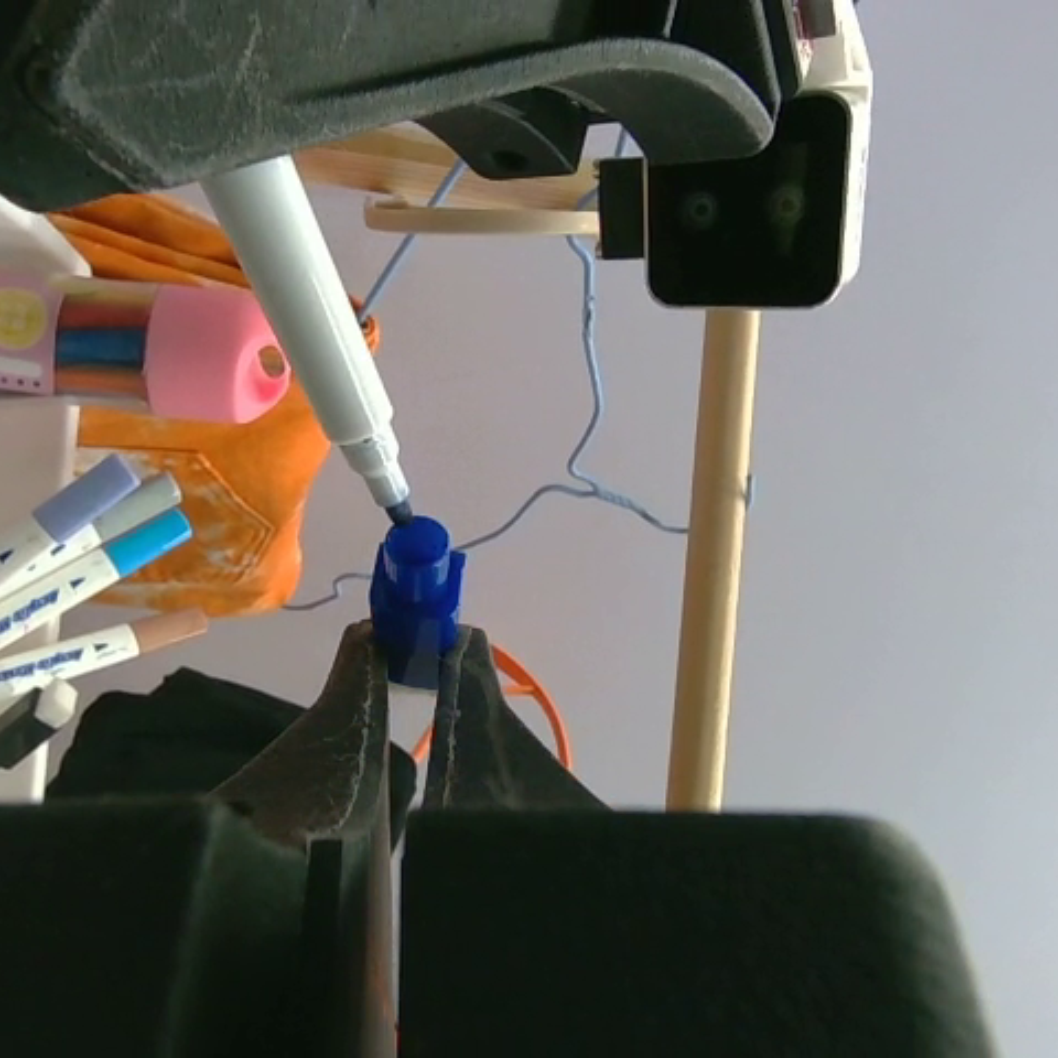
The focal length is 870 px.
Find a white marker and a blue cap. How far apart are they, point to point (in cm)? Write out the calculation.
White marker: pixel (69, 585), depth: about 29.1 cm
Blue cap: pixel (162, 534), depth: about 30.9 cm
Difference in the image plane: about 3.0 cm
Depth difference = 30.9 - 29.1 = 1.8 cm
Straight-line distance = sqrt(difference in the image plane^2 + depth difference^2) = sqrt(3.0^2 + 1.8^2) = 3.5 cm
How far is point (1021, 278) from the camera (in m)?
0.689
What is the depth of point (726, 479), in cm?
45.3
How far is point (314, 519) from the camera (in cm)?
67.8
